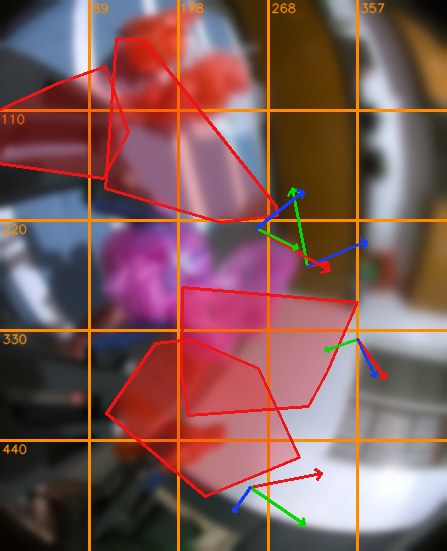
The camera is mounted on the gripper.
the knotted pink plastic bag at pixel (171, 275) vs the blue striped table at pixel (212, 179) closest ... The knotted pink plastic bag.
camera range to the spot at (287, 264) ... 118 mm.
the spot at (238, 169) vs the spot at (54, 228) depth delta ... 236 mm.
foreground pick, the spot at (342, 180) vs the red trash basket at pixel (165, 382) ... The red trash basket at pixel (165, 382).
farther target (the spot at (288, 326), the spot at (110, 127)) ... The spot at (288, 326).
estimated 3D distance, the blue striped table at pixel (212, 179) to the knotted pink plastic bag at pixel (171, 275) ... 294 mm.
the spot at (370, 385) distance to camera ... 1269 mm.
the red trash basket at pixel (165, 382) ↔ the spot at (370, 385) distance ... 1769 mm.
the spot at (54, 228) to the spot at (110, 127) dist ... 165 mm.
